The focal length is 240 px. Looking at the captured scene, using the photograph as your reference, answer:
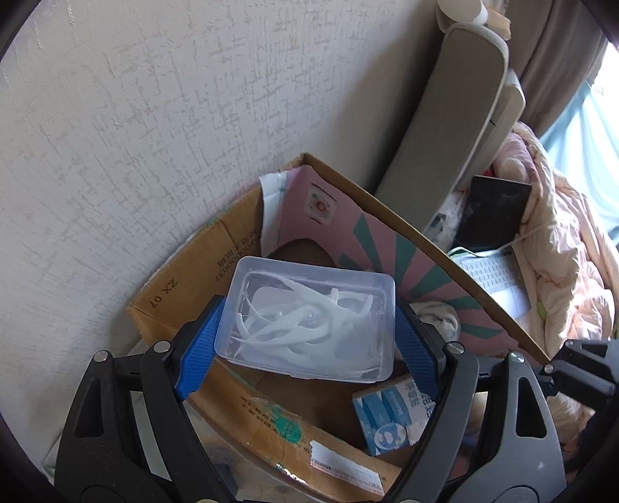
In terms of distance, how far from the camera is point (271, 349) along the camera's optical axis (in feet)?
0.32

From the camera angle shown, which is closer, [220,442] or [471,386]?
[471,386]

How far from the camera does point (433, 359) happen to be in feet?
0.22

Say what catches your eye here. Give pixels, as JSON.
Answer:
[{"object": "wall", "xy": [135, 96]}, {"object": "clear plastic case", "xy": [313, 321]}]

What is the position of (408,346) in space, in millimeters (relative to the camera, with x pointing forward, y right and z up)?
(87, 43, -38)

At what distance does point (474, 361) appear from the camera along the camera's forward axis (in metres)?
0.06

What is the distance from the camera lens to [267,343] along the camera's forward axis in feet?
0.33

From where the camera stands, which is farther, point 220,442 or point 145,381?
point 220,442

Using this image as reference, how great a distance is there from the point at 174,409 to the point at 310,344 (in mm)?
65

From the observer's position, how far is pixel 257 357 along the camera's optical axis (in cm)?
9.6

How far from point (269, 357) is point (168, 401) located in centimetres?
5.2

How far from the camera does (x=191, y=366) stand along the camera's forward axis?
71mm

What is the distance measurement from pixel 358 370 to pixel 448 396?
0.157ft

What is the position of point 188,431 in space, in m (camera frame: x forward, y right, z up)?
(0.043, -0.030, -0.046)

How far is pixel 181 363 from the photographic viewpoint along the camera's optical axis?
0.07 meters

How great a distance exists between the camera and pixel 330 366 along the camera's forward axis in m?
0.10

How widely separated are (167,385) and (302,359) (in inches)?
2.31
